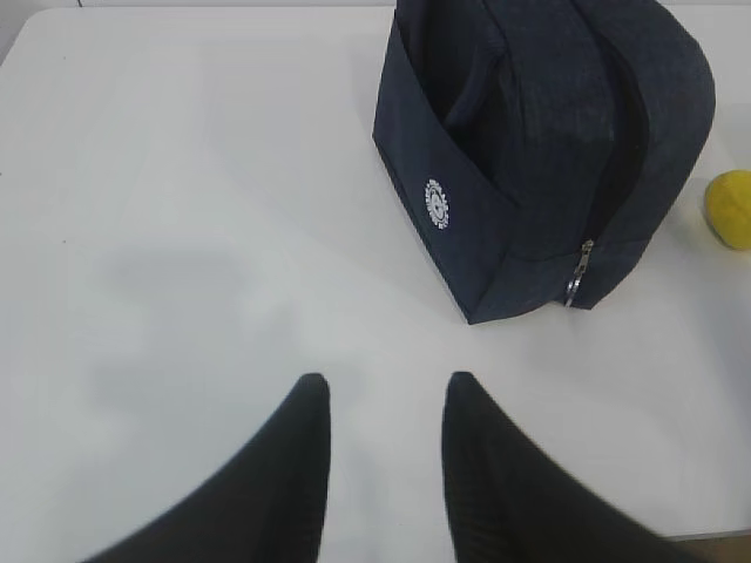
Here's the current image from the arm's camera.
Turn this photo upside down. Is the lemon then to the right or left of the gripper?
left
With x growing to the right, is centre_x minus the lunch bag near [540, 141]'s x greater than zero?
no
